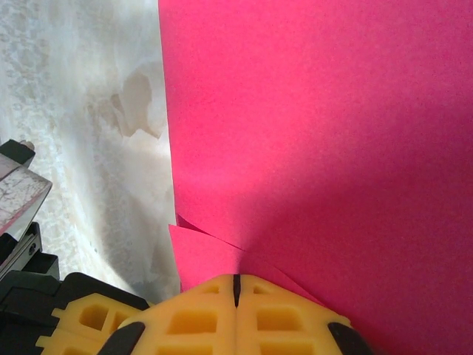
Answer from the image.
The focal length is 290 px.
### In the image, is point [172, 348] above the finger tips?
no

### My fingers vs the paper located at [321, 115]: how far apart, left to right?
1.8 cm right

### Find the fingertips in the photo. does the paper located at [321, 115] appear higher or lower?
higher

